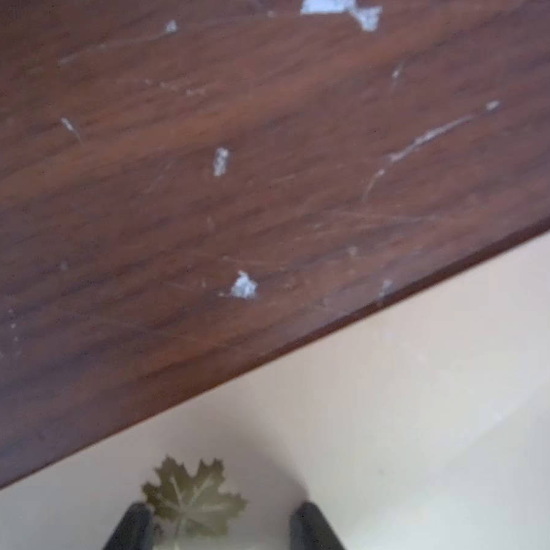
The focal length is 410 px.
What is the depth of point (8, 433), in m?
0.092
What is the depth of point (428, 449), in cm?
9.2
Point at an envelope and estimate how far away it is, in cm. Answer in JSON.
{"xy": [465, 423], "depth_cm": 9.1}
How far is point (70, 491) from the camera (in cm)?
9.2
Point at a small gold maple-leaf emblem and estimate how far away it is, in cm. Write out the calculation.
Position in the image: (194, 510)
Edges: (146, 496), (241, 496)
Span in the image = 241 - 146 = 95 px
True span ~ 2.1 cm
Depth = focal length * true span / span in the image = 410 * 2.1 / 95 = 9.1 cm
